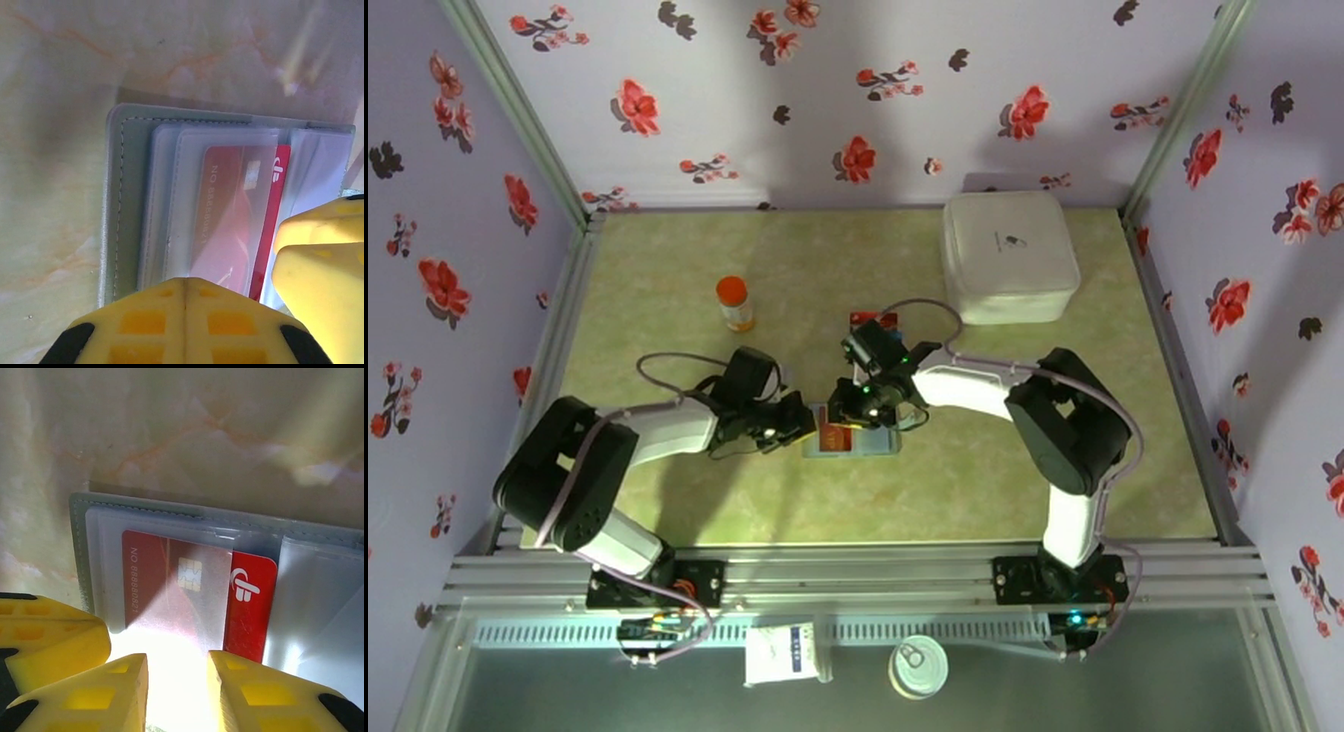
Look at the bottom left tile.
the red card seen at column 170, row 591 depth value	10 centimeters
